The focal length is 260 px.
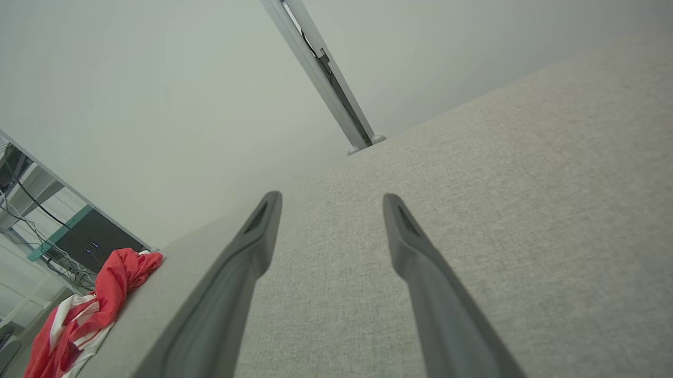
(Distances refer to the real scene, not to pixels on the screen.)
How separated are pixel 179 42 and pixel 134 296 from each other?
571 mm

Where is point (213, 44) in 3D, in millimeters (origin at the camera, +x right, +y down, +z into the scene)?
(-290, -337, 606)

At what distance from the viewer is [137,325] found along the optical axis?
36.4cm

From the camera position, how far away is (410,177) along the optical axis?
0.280 m

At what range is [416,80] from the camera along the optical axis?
0.611 m

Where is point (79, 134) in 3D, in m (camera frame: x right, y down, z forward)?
(-0.813, -0.161, 0.783)

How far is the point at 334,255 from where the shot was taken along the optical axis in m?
0.249

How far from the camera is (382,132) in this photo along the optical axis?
0.698m

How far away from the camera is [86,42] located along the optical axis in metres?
0.622

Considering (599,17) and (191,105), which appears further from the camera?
(191,105)

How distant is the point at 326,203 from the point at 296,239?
0.060 metres

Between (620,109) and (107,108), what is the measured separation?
3.462 ft

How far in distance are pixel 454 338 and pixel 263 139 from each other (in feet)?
2.432

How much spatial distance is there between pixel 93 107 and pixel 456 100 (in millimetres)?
1012

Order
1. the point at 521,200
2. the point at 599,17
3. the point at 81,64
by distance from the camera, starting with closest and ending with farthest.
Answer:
the point at 521,200
the point at 599,17
the point at 81,64

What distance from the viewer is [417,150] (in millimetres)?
318

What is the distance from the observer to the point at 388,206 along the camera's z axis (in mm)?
99

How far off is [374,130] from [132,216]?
979 mm

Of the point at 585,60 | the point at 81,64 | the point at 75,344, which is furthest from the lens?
the point at 81,64

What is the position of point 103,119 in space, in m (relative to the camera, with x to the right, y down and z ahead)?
(-0.698, -0.198, 0.749)

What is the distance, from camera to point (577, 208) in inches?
6.41

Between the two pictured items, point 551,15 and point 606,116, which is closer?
point 606,116
